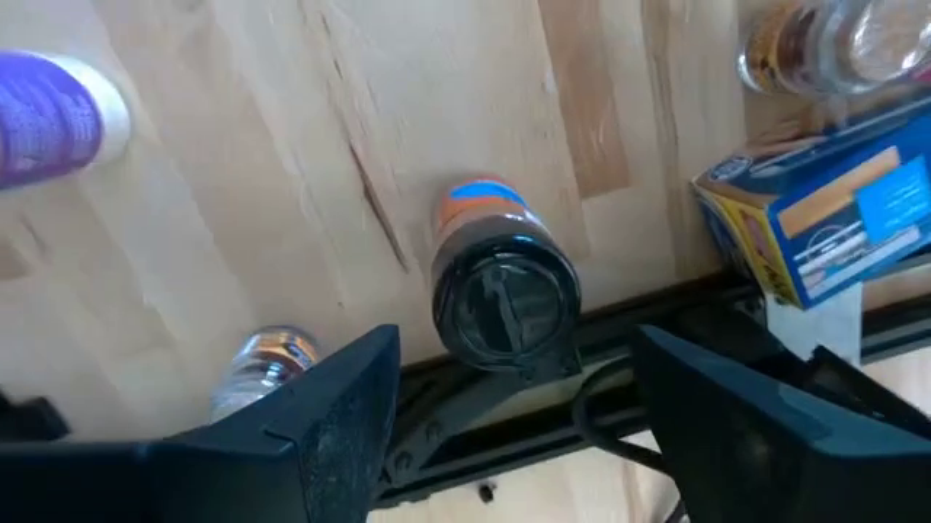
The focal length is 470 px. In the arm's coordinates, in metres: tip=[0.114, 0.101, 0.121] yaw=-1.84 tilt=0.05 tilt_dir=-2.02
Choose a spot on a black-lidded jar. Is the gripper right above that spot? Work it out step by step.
Black-lidded jar: pixel (505, 282)
Where the gripper would land: (505, 288)
Offset right in the image ≈ 0.000 m
Offset up in the image ≈ 0.001 m
Image right, in the arm's axes = (cos(yaw), sin(yaw)) = (cos(-1.84), sin(-1.84)) = (-0.266, -0.964)
Image up, in the arm's axes = (-sin(yaw), cos(yaw)) = (0.964, -0.266)
Move = offset right · image right + offset up · image up = 0.000 · (-0.266, -0.964) + 0.001 · (0.964, -0.266) = (0.001, 0.000) m
New position = tip + move = (0.114, 0.101) + (0.001, 0.000) = (0.115, 0.101) m
Distance to move = √(0.001² + 0.000²) = 0.001 m
Lined up (within 0.02 m)? 0.001 < 0.02, so yes
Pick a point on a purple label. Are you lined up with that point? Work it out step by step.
Purple label: pixel (50, 115)
Where the gripper would land: (505, 288)
Offset right in the image ≈ -0.156 m
Offset up in the image ≈ 0.045 m
Image right, in the arm's axes = (cos(yaw), sin(yaw)) = (cos(-1.84), sin(-1.84)) = (-0.266, -0.964)
Image up, in the arm's axes = (-sin(yaw), cos(yaw)) = (0.964, -0.266)
Move = offset right · image right + offset up · image up = -0.156 · (-0.266, -0.964) + 0.045 · (0.964, -0.266) = (0.085, 0.138) m
New position = tip + move = (0.114, 0.101) + (0.085, 0.138) = (0.199, 0.239) m
Distance to move = √(0.085² + 0.138²) = 0.162 m
Lined up (within 0.02 m)? 0.162 ≥ 0.02, so no
